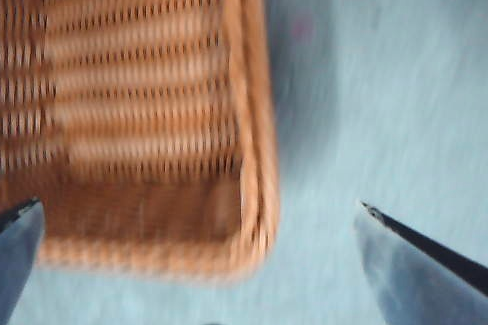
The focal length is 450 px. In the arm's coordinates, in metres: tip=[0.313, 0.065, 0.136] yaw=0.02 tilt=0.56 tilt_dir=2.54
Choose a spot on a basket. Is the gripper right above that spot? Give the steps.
Basket: at (103, 43)
Where the gripper would land: (279, 176)
Gap right in the picture ≈ -0.127 m
Gap up in the picture ≈ 0.067 m
Picture right, in the arm's axes = (cos(yaw), sin(yaw)) = (cos(0.02), sin(0.02)) = (1.000, 0.020)
Picture up, in the arm's axes = (-sin(yaw), cos(yaw)) = (-0.020, 1.000)
Move = gap right × picture right + gap up × picture up = -0.127 × (1.000, 0.020) + 0.067 × (-0.020, 1.000) = (-0.128, 0.064) m
Goal = tip + move = (0.313, 0.065) + (-0.128, 0.064) = (0.185, 0.129) m
Length of the move = √((-0.128)² + 0.064²) = 0.143 m
Lined up (within 0.02 m)? 0.143 ≥ 0.02, so no
